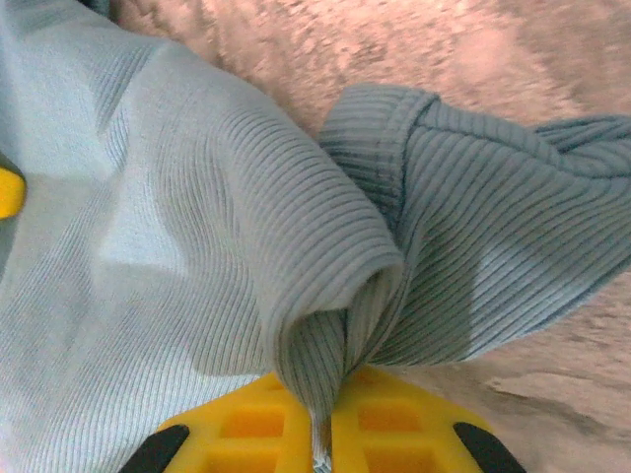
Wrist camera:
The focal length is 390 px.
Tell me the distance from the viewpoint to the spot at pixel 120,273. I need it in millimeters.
130 mm from the camera.
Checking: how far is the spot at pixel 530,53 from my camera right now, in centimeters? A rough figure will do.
Close to 8 cm.
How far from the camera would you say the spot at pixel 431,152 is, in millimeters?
Roughly 86 mm from the viewpoint.
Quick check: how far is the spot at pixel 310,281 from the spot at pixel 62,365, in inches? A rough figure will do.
Roughly 4 in in a straight line.
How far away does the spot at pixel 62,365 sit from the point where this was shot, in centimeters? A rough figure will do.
13 cm, roughly.
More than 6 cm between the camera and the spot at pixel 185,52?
Yes.
